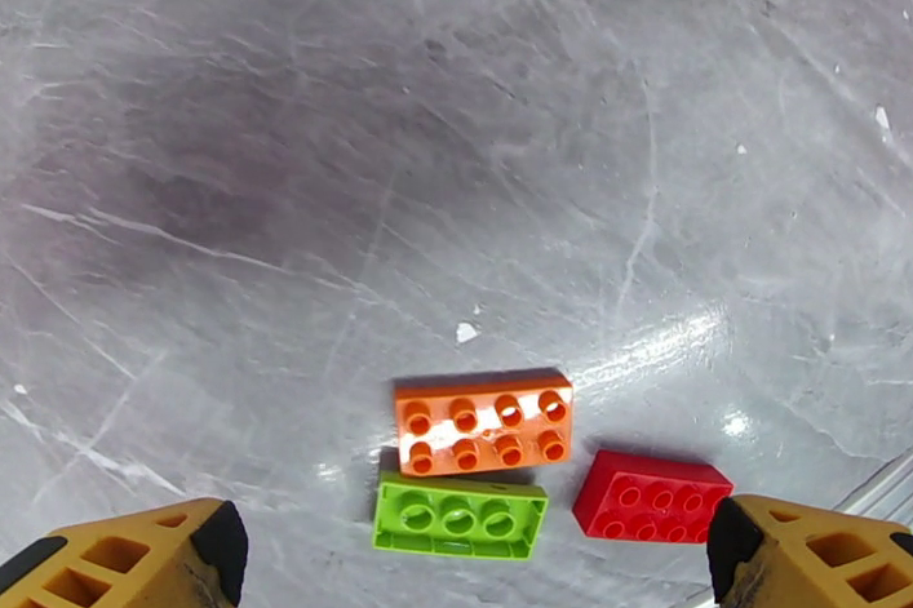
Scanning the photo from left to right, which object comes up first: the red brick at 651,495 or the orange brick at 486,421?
The orange brick

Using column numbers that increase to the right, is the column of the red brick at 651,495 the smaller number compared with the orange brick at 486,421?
No

